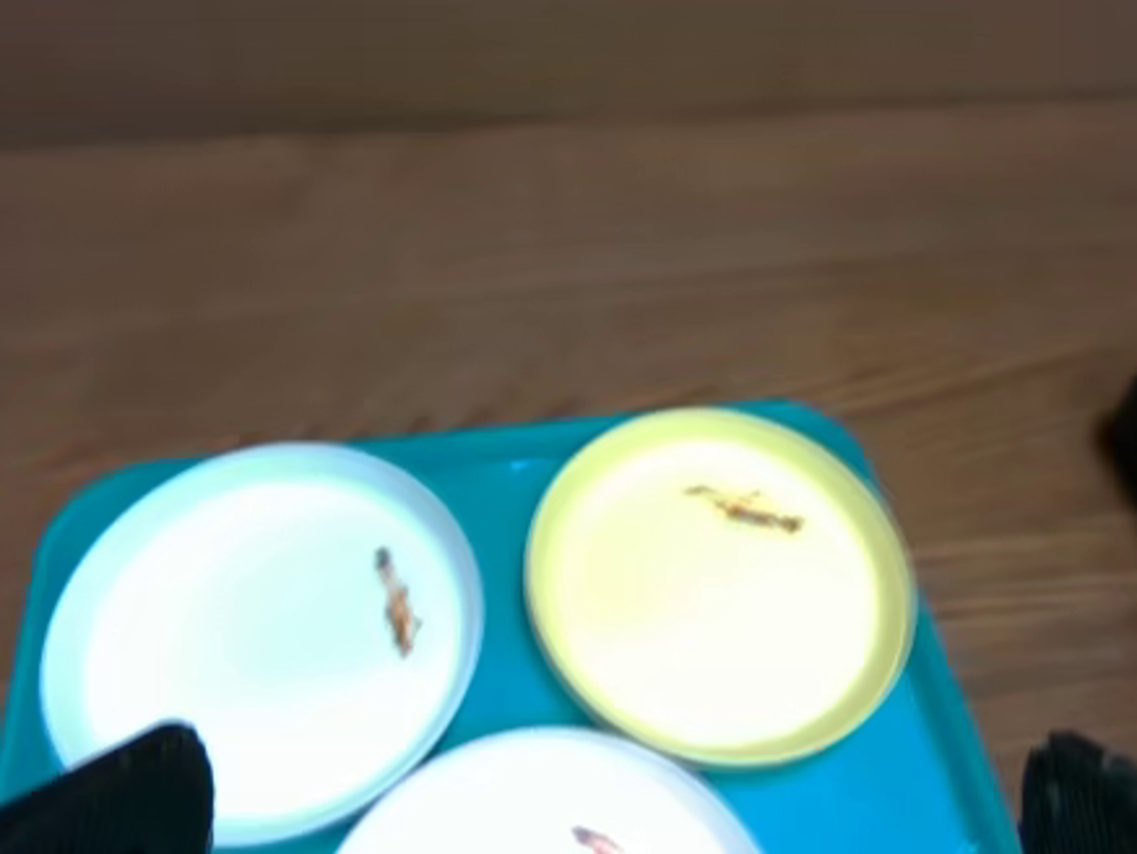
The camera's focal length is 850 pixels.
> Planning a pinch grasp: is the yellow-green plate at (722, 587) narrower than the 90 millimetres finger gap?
No.
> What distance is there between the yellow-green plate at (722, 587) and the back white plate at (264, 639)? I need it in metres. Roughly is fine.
0.22 metres.
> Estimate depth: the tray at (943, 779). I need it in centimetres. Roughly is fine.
38 centimetres.
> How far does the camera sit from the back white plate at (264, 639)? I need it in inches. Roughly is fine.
15 inches.
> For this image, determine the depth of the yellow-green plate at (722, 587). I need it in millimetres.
426 millimetres.
